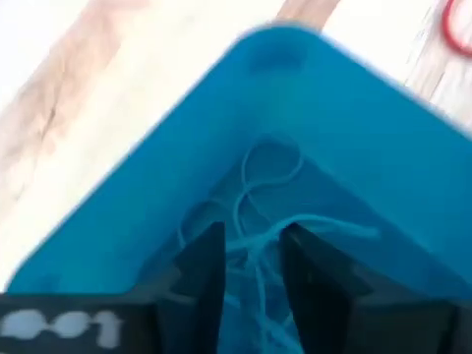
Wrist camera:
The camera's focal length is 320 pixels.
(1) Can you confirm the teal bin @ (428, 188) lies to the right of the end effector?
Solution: Yes
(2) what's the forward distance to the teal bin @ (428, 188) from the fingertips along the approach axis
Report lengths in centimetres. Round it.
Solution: 1 cm from the fingertips.
